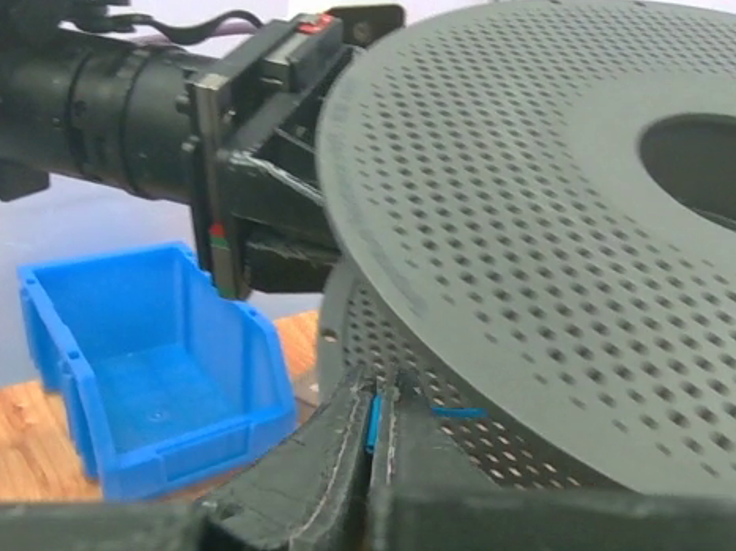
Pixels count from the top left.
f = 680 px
Guess how far the spot at x=65, y=85 is from the lens. I need it in centimetres.

roughly 24.8 centimeters

How far apart are the spot at x=65, y=85 and the spot at x=703, y=25 in real space, point to point, in centimetres?

roughly 21.6 centimeters

Is the spot at x=182, y=455 at less than 80 centimeters from the camera?

yes

